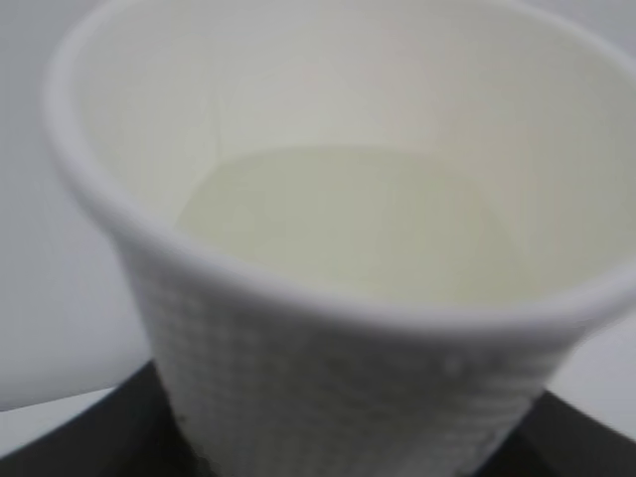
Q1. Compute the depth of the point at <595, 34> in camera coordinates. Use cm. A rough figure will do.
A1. Roughly 31cm.

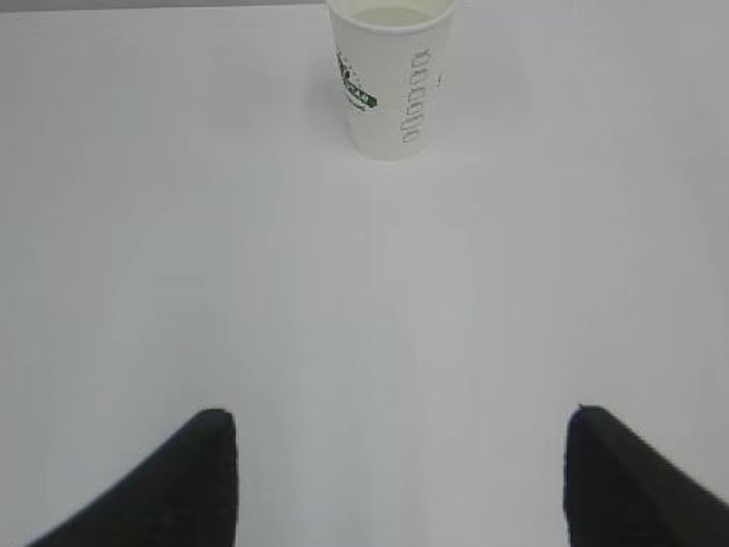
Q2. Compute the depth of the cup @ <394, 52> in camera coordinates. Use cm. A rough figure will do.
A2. Roughly 42cm.

